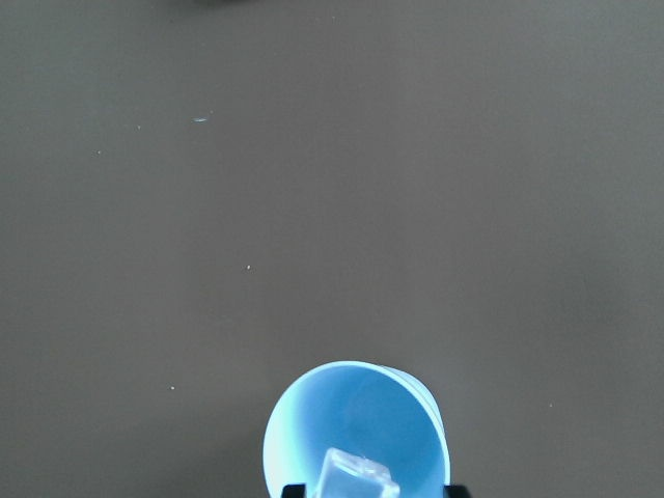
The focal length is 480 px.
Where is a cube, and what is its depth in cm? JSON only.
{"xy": [355, 480], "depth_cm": 15.9}
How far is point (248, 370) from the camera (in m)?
0.296
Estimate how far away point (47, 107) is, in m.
0.379
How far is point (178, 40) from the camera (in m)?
0.351
